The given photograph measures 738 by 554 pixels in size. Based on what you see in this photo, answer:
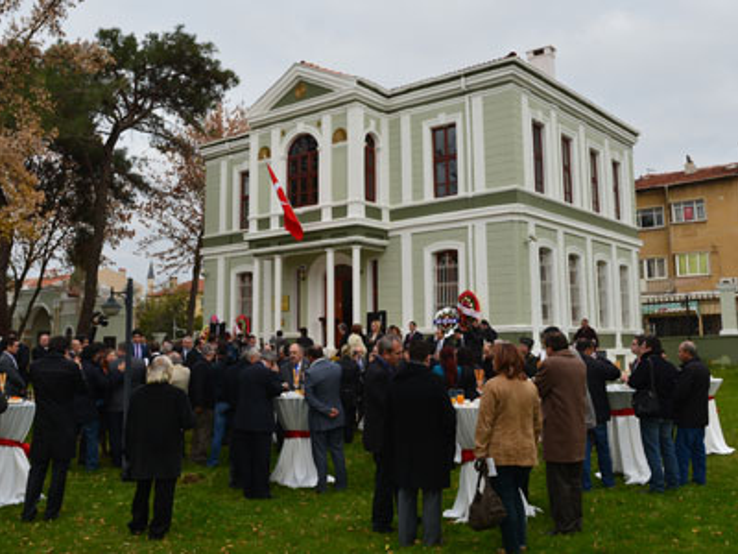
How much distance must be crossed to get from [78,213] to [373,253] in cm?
1497

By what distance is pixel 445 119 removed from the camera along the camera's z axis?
21.1 m

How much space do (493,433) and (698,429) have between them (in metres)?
3.62

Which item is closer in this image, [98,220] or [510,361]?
[510,361]

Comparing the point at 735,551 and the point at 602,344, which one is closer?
the point at 735,551

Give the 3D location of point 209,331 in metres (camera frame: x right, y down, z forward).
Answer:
(-4.66, 1.59, 19.94)

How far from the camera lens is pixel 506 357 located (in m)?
5.84

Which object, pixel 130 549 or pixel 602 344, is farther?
pixel 602 344

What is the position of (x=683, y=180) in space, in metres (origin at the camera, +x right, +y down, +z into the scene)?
(17.40, -5.36, 38.00)

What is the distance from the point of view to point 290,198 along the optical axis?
22863mm

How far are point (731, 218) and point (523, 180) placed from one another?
2190cm

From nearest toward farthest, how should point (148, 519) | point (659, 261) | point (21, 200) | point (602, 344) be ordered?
point (148, 519) → point (21, 200) → point (602, 344) → point (659, 261)

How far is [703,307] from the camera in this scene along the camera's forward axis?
120 ft

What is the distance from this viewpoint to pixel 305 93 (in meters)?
22.6

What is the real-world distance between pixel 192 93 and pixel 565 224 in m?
16.0

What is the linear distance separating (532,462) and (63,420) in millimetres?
4821

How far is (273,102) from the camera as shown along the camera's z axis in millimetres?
23512

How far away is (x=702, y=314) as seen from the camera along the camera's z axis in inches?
1437

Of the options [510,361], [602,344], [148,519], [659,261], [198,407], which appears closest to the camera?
[510,361]

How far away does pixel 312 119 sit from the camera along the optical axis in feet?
72.7

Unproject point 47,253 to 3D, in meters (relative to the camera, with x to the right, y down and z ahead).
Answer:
(-14.31, -1.03, 30.24)

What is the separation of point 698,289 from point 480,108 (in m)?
22.5

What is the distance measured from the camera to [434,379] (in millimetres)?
6042
